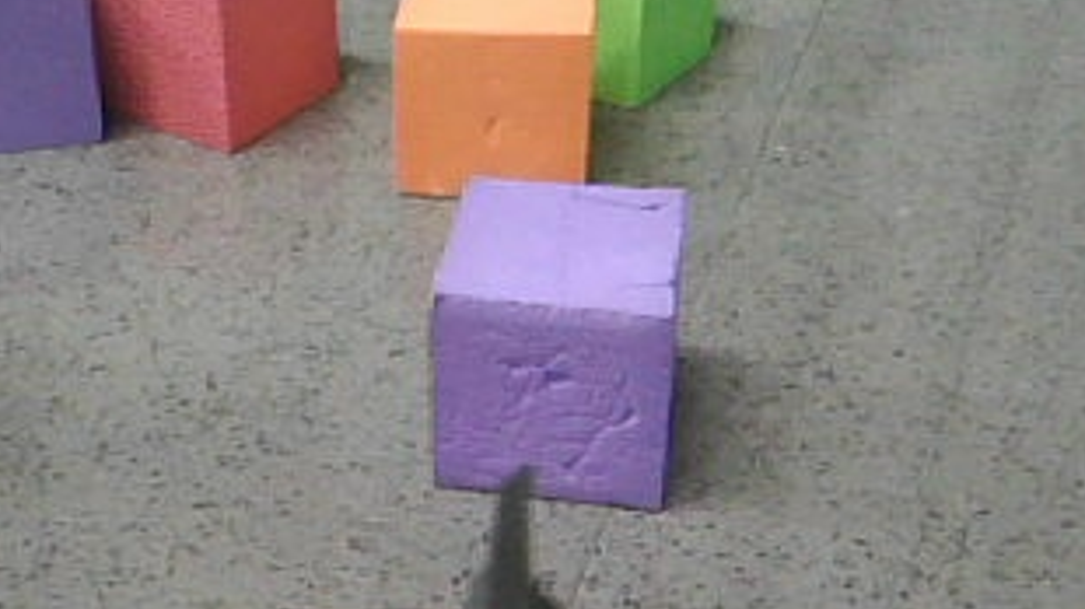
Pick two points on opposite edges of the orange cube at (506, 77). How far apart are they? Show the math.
Real size ≈ 6.1 cm
Opposite edges: (397, 77), (593, 77)
Size in pixels = 593 − 397 = 196 px
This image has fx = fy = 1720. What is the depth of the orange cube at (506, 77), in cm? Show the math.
Distance from the camera = focal length × real size / size in pixels = 1720 × 6.1 / 196 = 53.5 cm
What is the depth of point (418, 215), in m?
0.56
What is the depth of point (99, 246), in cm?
54.2
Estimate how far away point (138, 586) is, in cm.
41.2
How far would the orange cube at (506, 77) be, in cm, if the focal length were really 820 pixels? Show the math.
Distance from the camera = focal length × real size / size in pixels = 820 × 6.1 / 196 = 25.5 cm
